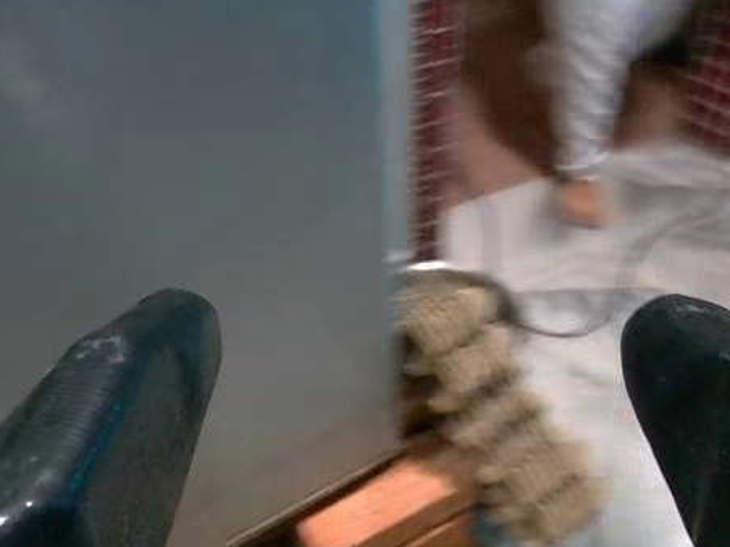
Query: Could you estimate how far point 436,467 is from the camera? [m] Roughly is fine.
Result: 0.73 meters.
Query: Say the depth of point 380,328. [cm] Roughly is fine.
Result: 58 centimeters.
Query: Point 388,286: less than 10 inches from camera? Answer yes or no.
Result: No.
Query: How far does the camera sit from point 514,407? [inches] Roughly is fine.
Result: 26 inches.
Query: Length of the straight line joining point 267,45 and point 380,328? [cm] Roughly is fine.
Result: 28 centimeters.
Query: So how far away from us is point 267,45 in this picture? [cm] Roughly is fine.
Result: 38 centimeters.
